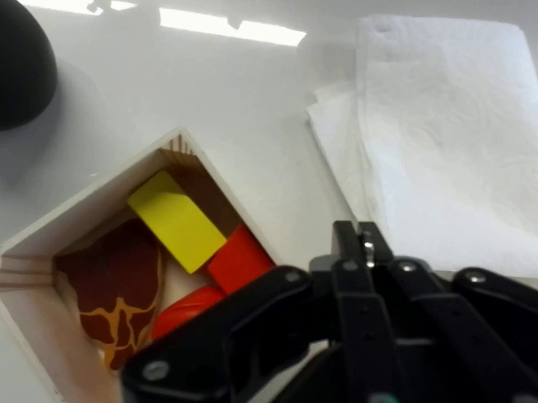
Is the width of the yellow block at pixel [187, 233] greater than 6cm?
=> Nope
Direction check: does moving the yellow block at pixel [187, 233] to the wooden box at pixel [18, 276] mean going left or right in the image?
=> Left
